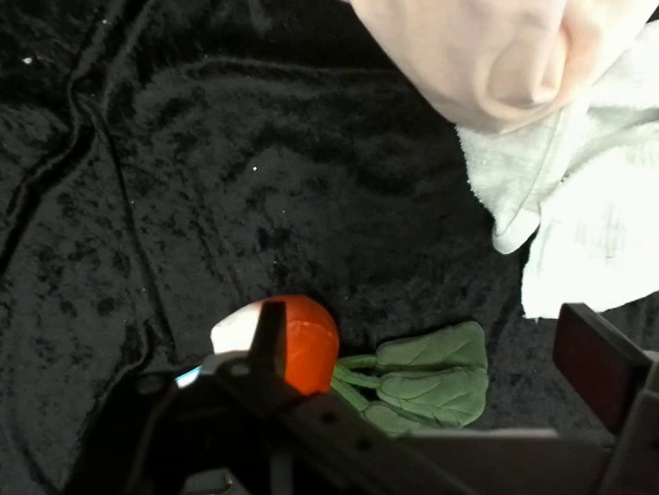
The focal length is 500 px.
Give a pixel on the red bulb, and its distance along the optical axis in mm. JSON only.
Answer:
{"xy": [314, 347], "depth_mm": 303}

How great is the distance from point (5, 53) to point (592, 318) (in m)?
0.362

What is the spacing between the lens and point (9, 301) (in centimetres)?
35.5

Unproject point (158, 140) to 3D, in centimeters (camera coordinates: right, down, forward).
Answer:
(-11.3, -7.1, 33.4)

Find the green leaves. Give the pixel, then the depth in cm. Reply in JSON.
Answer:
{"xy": [436, 385], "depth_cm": 36.5}

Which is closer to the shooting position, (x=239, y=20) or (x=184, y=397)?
(x=184, y=397)

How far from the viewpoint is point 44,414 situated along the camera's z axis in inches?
14.68

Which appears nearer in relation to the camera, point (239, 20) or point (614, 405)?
point (614, 405)

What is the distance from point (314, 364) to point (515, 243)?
0.470ft

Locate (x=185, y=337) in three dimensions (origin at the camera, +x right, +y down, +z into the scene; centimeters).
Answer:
(-10.3, 6.5, 36.2)

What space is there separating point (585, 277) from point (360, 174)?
0.540ft

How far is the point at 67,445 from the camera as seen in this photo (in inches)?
14.82

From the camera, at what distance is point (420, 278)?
356 millimetres

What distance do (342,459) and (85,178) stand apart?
0.317m

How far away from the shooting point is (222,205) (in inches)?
13.53

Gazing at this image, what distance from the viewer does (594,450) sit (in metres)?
0.091

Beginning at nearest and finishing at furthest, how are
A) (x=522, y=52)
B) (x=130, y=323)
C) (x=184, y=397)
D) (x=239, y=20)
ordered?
1. (x=184, y=397)
2. (x=522, y=52)
3. (x=239, y=20)
4. (x=130, y=323)

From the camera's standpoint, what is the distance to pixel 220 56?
1.060 ft

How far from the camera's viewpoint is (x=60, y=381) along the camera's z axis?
0.368 metres
